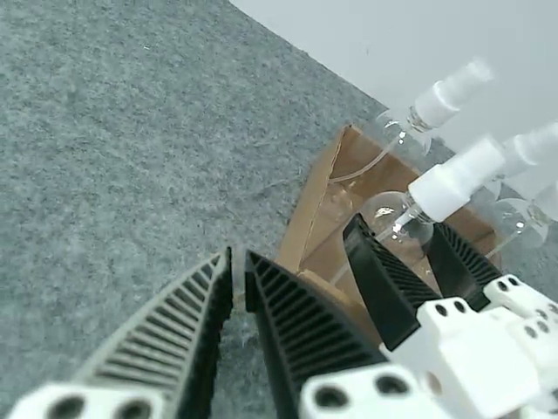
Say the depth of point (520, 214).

0.279 meters

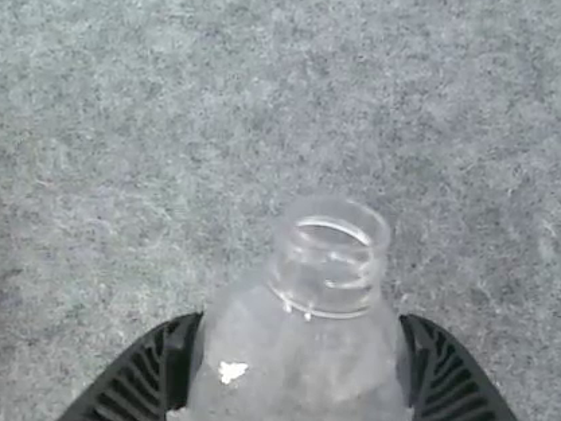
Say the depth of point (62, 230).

0.229 meters

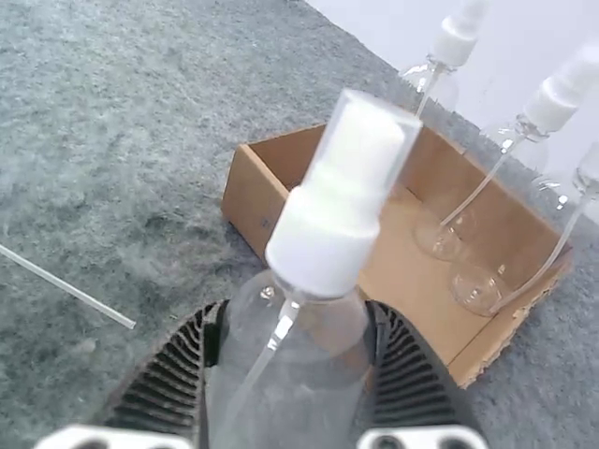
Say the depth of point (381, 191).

0.085 meters

